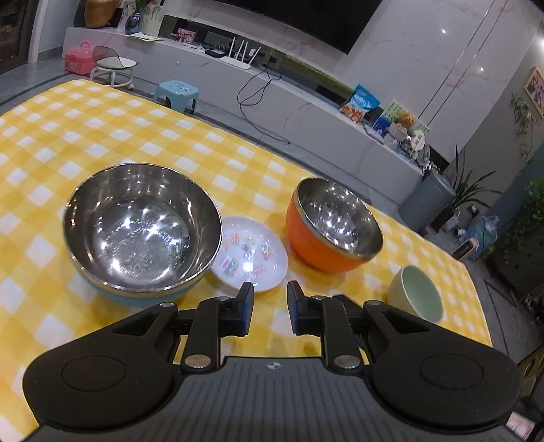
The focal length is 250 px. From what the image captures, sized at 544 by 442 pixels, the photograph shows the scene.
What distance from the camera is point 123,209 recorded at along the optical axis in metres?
0.198

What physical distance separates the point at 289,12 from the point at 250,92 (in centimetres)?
60.7

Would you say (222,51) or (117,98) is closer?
(117,98)

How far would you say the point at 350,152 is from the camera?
1.546 metres

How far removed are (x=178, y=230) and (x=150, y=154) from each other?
0.178 metres

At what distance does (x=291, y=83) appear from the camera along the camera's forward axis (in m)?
1.517

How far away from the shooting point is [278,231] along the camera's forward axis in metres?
0.334

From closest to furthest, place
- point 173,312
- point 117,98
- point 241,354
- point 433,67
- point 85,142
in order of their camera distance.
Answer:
point 173,312 < point 241,354 < point 85,142 < point 117,98 < point 433,67

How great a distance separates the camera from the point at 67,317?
0.493 ft

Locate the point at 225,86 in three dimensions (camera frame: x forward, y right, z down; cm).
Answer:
(138.0, -28.3, -87.5)

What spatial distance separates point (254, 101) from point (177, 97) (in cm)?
50.8

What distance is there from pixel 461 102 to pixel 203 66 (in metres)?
1.830

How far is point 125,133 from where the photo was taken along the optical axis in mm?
332

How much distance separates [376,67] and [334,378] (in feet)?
6.027

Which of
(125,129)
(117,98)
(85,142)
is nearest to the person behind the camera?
(85,142)

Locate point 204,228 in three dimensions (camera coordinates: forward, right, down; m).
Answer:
(0.211, -0.057, 0.000)

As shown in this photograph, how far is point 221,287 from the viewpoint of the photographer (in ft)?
0.802

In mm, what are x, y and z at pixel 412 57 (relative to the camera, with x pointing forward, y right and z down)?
(1226, 947, -1148)

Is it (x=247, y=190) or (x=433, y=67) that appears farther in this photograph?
(x=433, y=67)

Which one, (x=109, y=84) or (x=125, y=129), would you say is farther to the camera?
(x=109, y=84)

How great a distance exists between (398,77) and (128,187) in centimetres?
181.1

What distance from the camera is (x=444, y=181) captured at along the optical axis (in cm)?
138.7

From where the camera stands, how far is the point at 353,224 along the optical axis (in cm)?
33.5
